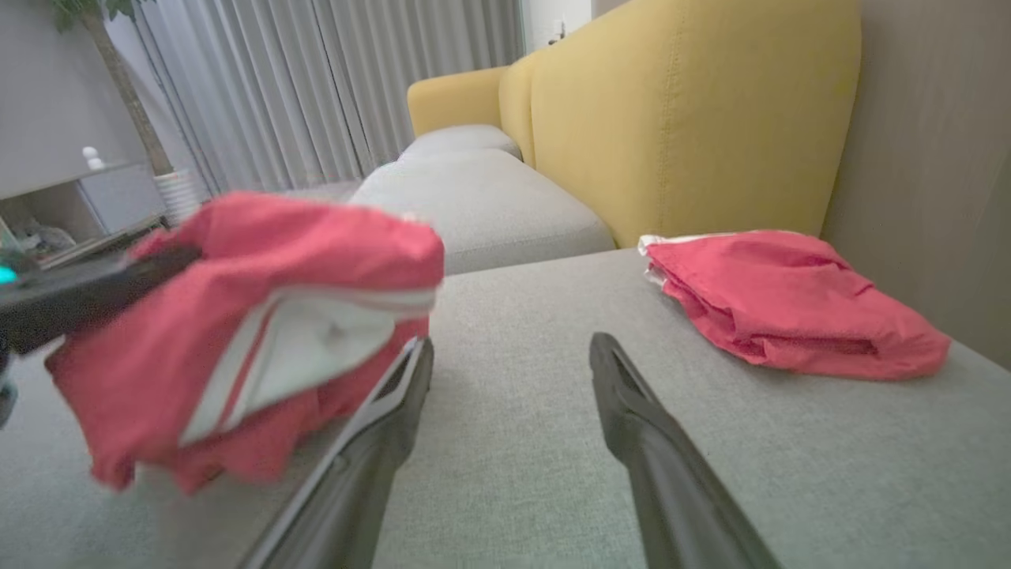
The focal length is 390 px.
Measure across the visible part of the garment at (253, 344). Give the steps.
Physical span ≈ 12.6 cm
Endpoints: (144, 242), (332, 418)
Span in the image = √((332 − 144)² + (418 − 242)²) = 258 px
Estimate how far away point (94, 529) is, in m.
0.200
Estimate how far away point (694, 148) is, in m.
0.540
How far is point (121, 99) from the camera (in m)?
2.648
